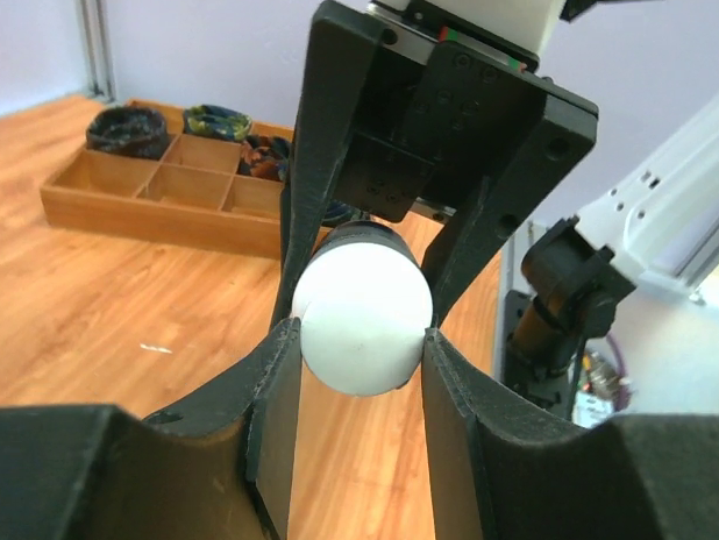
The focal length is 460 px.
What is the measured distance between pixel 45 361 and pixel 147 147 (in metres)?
0.27

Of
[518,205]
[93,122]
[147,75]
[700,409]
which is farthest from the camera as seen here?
[147,75]

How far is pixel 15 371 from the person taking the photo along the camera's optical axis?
1.151 ft

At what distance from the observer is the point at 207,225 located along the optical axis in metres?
0.49

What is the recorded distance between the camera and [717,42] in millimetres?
543

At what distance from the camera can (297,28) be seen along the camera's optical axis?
26.40 inches

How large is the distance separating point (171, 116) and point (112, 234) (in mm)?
239

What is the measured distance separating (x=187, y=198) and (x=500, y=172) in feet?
1.57

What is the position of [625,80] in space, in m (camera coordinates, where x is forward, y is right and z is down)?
(0.592, 0.353, -0.251)

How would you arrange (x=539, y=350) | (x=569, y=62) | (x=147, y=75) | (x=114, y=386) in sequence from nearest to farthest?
1. (x=114, y=386)
2. (x=539, y=350)
3. (x=569, y=62)
4. (x=147, y=75)

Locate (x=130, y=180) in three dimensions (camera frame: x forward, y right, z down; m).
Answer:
(0.536, -0.267, -0.104)

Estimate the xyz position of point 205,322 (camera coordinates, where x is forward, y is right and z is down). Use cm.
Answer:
(42.8, -14.4, 5.0)

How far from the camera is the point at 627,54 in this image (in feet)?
1.89

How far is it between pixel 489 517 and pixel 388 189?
0.526 feet

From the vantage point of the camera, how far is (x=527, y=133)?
151 mm

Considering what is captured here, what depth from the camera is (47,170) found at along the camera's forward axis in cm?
56.1

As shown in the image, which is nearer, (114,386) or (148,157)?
(114,386)

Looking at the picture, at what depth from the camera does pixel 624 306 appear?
23.70 inches

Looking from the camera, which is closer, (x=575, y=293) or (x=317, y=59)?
(x=317, y=59)

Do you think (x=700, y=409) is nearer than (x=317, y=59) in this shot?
No

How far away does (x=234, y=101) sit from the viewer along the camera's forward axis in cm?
76.2

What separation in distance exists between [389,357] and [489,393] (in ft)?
0.15

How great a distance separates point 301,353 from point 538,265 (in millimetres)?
327
